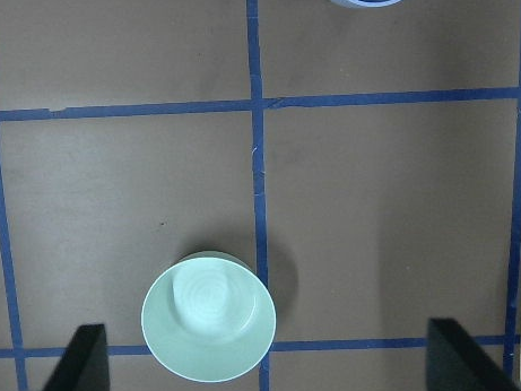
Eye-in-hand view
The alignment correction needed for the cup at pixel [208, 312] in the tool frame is 3 centimetres to the left and 14 centimetres down.
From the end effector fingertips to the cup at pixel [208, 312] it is 36 centimetres.
